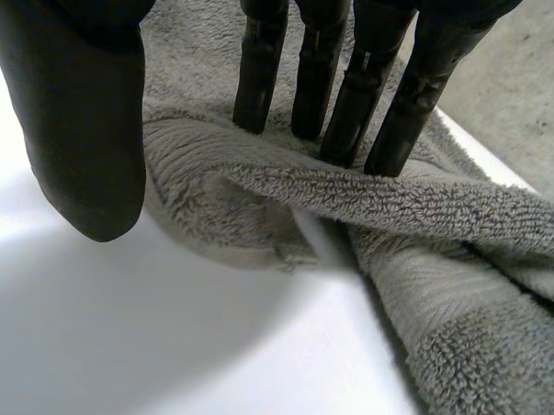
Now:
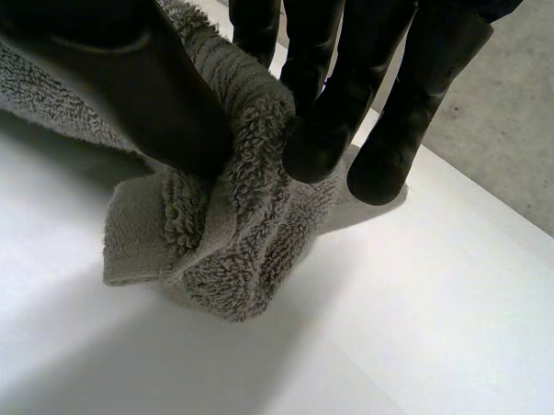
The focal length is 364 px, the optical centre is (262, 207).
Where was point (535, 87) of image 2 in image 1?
out of view
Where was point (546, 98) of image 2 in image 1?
out of view
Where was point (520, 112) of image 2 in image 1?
out of view
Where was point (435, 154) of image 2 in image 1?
[510, 170]
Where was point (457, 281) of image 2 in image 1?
out of view
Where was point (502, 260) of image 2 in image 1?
out of view
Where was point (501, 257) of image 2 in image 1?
out of view
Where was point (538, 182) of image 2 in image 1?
out of view
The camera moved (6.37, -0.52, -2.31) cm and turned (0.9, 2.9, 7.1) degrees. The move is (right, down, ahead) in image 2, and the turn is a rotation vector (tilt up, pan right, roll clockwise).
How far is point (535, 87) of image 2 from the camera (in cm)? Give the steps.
In image 1: out of view, so can't triangulate
Depth by eye ≈ 53.3 cm
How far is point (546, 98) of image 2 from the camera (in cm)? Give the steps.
In image 1: out of view, so can't triangulate
Depth by eye ≈ 52.9 cm
